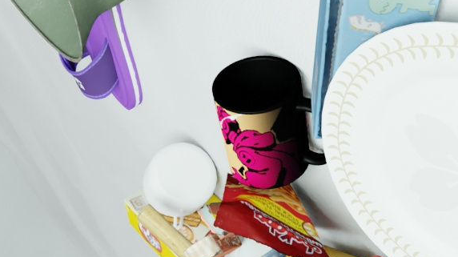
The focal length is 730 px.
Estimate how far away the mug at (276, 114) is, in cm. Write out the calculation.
Endpoints: (249, 57), (282, 187)
Real size ≈ 12.6 cm
Size in pixels = sqrt((282 - 249)^2 + (187 - 57)^2) = 134 px
Depth = focal length * real size / size in pixels = 730 * 12.6 / 134 = 68.6 cm
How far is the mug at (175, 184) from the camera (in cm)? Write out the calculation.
Endpoints: (181, 142), (181, 218)
Real size ≈ 10.3 cm
Size in pixels = 218 - 142 = 76 px
Depth = focal length * real size / size in pixels = 730 * 10.3 / 76 = 98.9 cm
